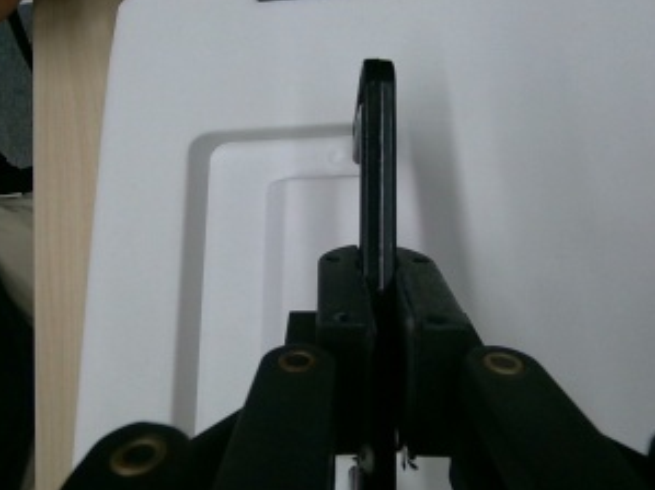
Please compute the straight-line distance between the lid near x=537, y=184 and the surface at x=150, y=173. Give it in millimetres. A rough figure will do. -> 108 millimetres
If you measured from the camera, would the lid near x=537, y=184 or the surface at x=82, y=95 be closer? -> the lid near x=537, y=184
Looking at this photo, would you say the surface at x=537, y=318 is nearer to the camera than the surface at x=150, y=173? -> yes
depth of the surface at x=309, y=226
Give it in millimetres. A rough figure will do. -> 131 millimetres
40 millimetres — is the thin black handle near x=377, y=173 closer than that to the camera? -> no
